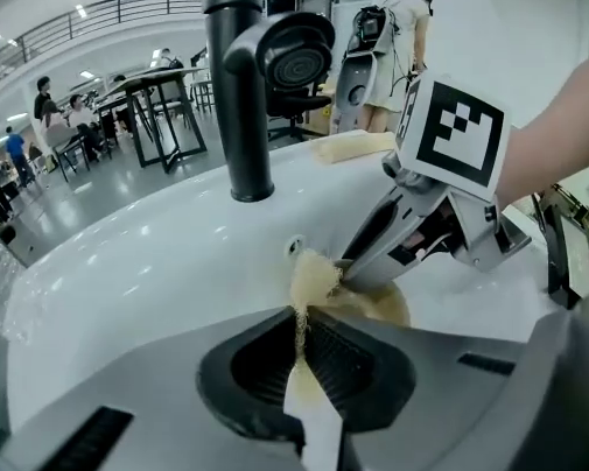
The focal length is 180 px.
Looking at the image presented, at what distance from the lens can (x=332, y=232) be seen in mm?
200

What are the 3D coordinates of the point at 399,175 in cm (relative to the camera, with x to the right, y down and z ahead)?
(8.9, -5.0, 13.0)

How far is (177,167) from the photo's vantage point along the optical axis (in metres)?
1.345

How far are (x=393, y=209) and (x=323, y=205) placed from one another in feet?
0.236

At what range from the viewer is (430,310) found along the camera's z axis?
0.182 metres

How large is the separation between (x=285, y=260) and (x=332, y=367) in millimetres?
99

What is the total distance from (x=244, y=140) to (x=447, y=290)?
0.987 feet

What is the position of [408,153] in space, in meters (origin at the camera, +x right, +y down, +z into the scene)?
(0.064, -0.045, 0.081)

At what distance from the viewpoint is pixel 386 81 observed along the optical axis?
0.919 meters

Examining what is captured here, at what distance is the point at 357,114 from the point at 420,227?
1761mm

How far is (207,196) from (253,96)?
100 millimetres

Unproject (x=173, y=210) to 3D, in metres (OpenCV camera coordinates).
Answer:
(-0.113, -0.022, 0.145)

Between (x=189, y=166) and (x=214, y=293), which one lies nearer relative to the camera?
(x=214, y=293)

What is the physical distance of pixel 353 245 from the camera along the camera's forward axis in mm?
186

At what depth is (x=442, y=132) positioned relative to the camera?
0.068 meters

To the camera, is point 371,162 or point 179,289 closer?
point 179,289

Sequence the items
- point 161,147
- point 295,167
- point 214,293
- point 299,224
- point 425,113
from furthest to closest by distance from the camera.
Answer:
point 161,147 > point 295,167 > point 299,224 > point 214,293 > point 425,113

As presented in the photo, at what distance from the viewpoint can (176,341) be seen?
54 mm

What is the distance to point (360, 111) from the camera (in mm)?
1296

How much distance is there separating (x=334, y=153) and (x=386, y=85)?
137.8 cm

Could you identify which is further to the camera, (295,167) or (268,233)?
(295,167)

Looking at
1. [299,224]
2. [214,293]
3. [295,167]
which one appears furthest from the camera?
[295,167]

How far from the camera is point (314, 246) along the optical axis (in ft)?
0.600
